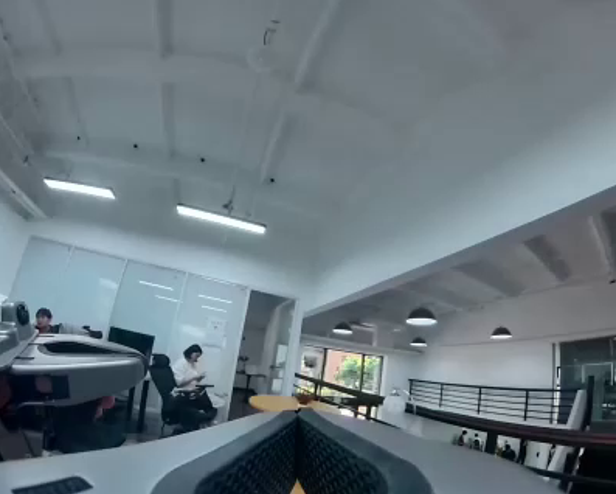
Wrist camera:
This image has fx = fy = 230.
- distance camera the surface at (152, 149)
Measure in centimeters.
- 312.4 centimeters.
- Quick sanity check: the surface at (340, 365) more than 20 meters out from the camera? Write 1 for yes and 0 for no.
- 0
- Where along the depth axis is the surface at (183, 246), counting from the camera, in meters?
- 3.864 meters.
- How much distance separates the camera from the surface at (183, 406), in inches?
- 75.8 inches.
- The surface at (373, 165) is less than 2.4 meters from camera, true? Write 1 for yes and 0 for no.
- 0
